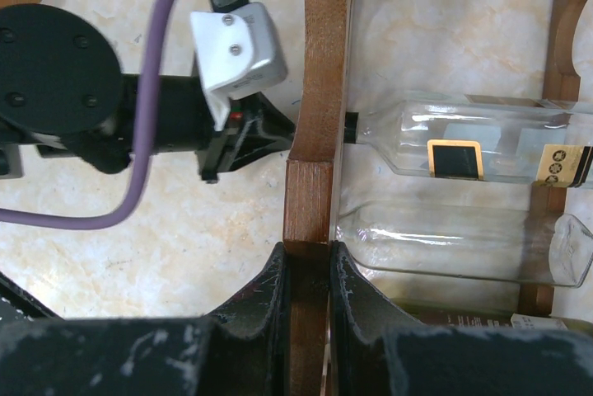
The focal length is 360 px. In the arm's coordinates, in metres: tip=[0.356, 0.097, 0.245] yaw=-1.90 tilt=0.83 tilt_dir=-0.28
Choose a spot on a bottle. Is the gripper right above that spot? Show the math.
Bottle: at (543, 142)
Going straight down, the gripper lands at: (328, 212)
Offset right in the image: about 0.172 m
Offset up in the image: about 0.064 m
Image right, in the arm's axes = (cos(yaw), sin(yaw)) = (cos(-1.90), sin(-1.90)) = (-0.323, -0.946)
Image up, in the arm's axes = (-sin(yaw), cos(yaw)) = (0.946, -0.323)
Move = offset right * image right + offset up * image up = 0.172 * (-0.323, -0.946) + 0.064 * (0.946, -0.323) = (0.005, -0.183) m
Target = tip + move = (0.356, 0.097) + (0.005, -0.183) = (0.361, -0.086) m
Length of the move = sqrt(0.005^2 + (-0.183)^2) = 0.183 m
Lined up (within 0.02 m)? 0.183 >= 0.02, so no
